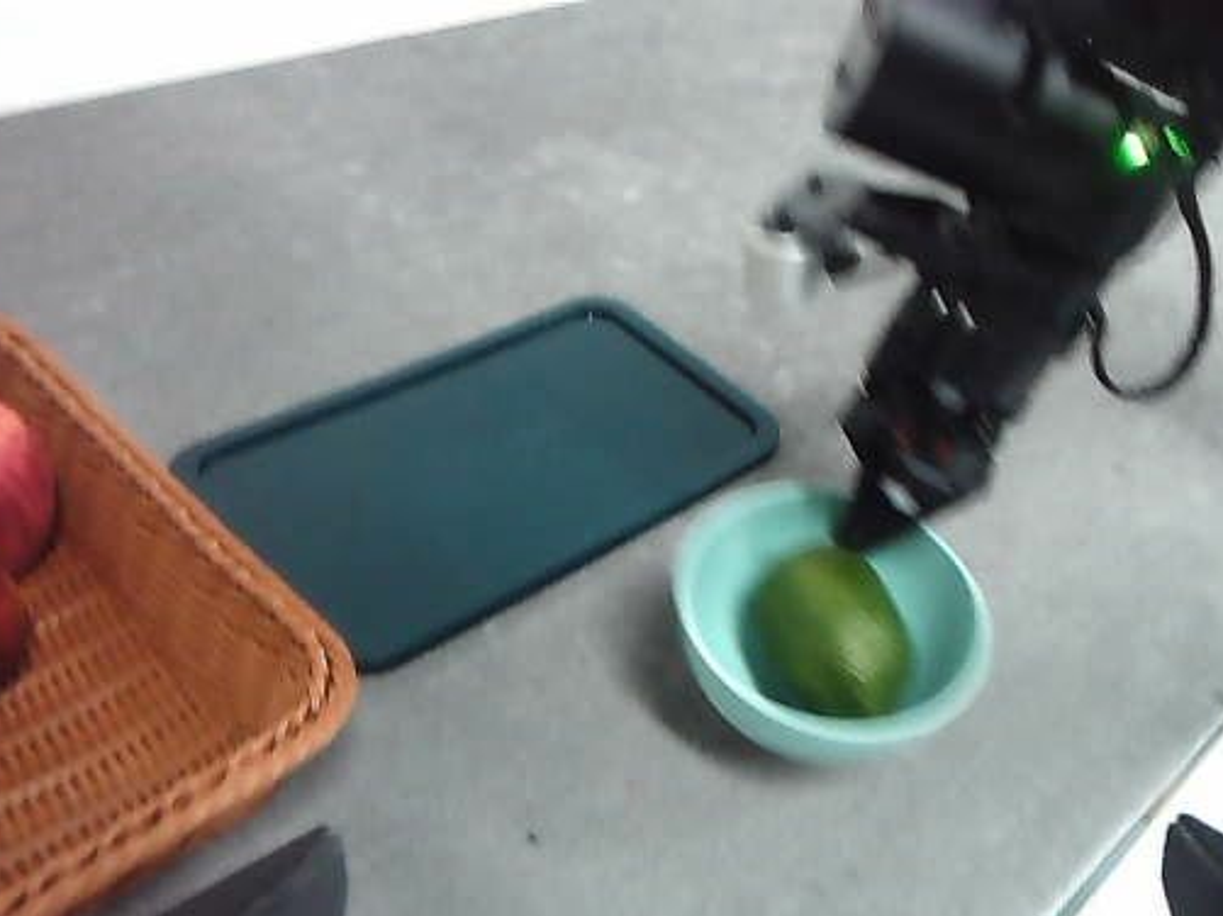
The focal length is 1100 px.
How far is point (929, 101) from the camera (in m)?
0.356
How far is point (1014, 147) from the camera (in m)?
0.365
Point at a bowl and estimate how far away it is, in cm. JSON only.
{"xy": [936, 707], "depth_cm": 42.9}
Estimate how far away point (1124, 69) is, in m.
0.365
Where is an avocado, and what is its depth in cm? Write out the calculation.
Position in the image: (834, 629)
Edges: (795, 555), (867, 715)
Apparent size = √((867 − 795)² + (715 − 555)²) = 175 px
Physical size ≈ 7.6 cm
Distance = focal length × physical size / apparent size = 1100 × 7.6 / 175 = 47.8 cm
